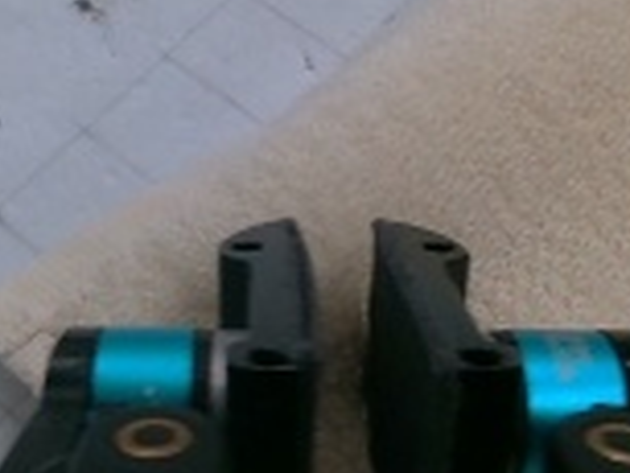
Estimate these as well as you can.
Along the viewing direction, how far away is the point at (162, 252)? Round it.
Roughly 0.11 m.
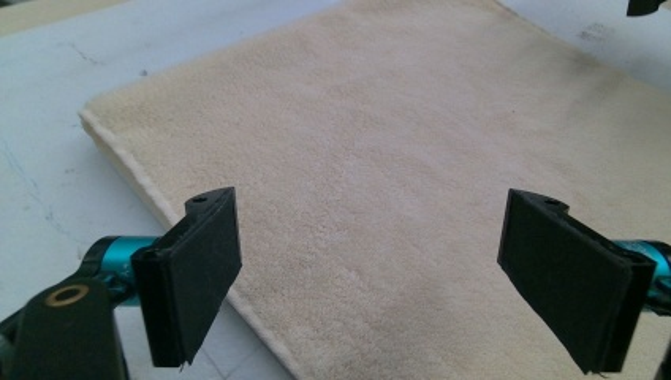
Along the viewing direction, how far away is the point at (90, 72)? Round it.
Roughly 0.23 m.
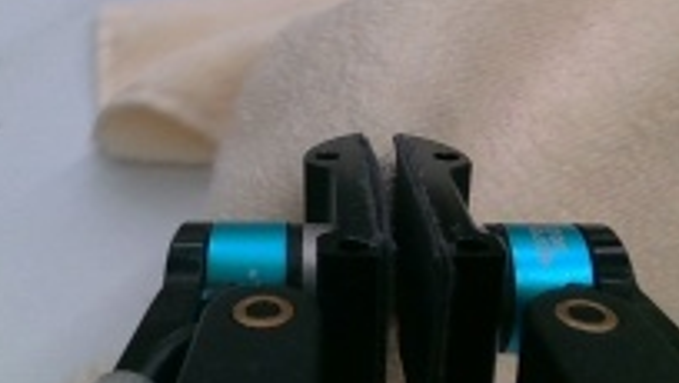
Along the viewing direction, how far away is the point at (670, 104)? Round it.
Roughly 0.15 m.
